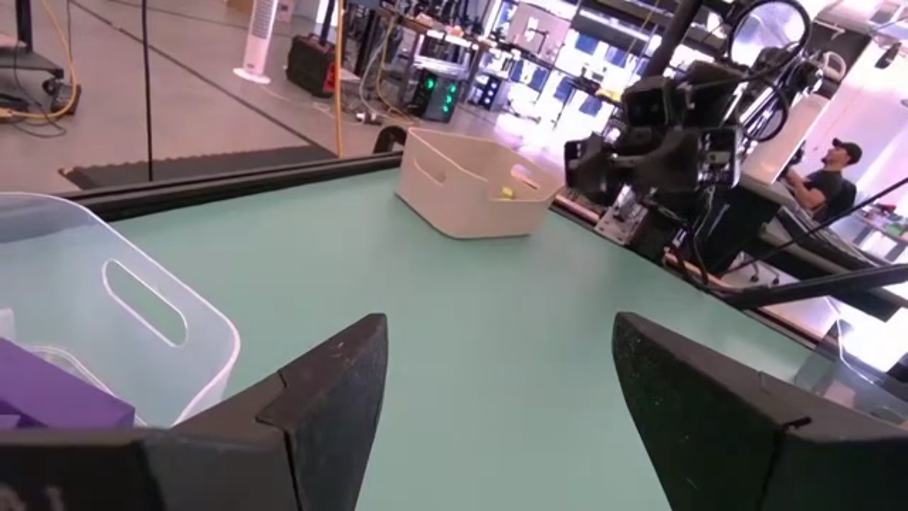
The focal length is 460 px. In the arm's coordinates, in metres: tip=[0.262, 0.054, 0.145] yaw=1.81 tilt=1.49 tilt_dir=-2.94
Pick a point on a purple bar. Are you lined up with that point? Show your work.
Purple bar: at (54, 402)
Going straight down, the gripper lands: below the picture
Error right in the picture ≈ -0.141 m
Error up in the picture ≈ 0.055 m
Picture right, in the arm's axes = (cos(yaw), sin(yaw)) = (cos(1.81), sin(1.81)) = (-0.237, 0.972)
Picture up, in the arm's axes = (-sin(yaw), cos(yaw)) = (-0.972, -0.237)
Move = error right * picture right + error up * picture up = -0.141 * (-0.237, 0.972) + 0.055 * (-0.972, -0.237) = (-0.020, -0.150) m
Target = tip + move = (0.262, 0.054) + (-0.020, -0.150) = (0.242, -0.096) m
Length of the move = sqrt((-0.020)^2 + (-0.150)^2) = 0.151 m
Lined up (within 0.02 m)? 0.151 >= 0.02, so no
